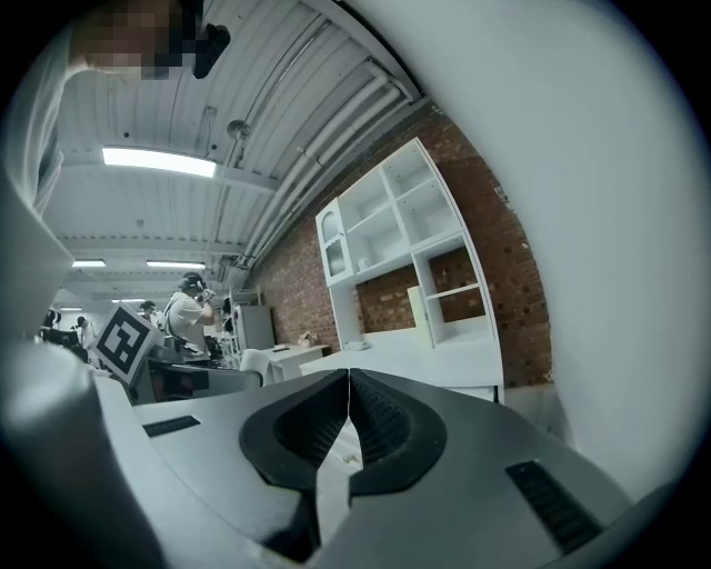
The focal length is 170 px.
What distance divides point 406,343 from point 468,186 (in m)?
1.082

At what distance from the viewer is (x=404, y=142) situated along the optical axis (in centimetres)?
112.6

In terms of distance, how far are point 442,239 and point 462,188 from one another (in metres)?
0.519

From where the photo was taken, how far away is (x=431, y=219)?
97.4 cm

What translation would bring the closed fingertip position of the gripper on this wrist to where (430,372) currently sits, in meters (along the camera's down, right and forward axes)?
(0.249, 0.262, 0.401)

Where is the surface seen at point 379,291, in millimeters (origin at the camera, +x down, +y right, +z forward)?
(57, 188, 1327)

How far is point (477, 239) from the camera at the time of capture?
33.77 inches

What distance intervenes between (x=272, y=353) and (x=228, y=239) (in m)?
2.457

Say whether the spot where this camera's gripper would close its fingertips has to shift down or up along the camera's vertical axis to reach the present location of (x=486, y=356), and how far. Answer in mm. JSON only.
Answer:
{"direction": "down", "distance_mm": 196}

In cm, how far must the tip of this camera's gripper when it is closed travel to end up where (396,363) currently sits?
67.6

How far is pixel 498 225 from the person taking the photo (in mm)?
770

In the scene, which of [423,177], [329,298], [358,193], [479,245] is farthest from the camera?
[329,298]

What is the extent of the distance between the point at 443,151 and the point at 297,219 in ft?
6.324

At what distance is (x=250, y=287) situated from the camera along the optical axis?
3719 mm

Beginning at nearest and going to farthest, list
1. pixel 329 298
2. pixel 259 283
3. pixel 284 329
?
pixel 329 298 < pixel 284 329 < pixel 259 283

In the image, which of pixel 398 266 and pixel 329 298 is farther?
pixel 329 298

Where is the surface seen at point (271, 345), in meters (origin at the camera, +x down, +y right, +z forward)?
(1.019, -1.419, 2.562)

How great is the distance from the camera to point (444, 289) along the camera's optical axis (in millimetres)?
989

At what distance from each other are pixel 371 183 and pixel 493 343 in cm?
119.1

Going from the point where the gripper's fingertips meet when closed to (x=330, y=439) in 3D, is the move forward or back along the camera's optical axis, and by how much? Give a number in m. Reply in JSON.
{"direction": "back", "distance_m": 0.031}

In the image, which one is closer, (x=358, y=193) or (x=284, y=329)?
(x=358, y=193)

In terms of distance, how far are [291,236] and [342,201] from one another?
4.417 ft

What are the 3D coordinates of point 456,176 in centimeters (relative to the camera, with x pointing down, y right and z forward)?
(-72.4, 66.7, 90.4)

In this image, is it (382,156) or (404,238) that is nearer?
(404,238)

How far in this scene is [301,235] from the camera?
209.3 cm

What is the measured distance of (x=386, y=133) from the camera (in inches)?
48.71

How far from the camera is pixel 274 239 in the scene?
102.60 inches
